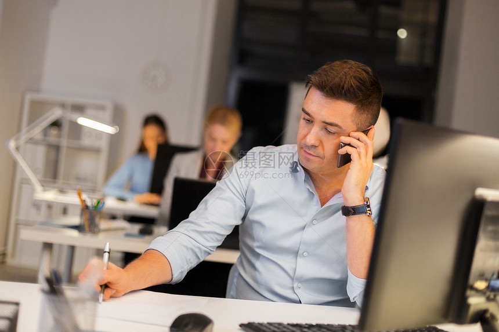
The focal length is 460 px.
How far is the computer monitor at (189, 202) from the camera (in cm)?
158.9
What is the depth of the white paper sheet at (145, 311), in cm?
91.9
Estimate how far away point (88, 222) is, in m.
2.018
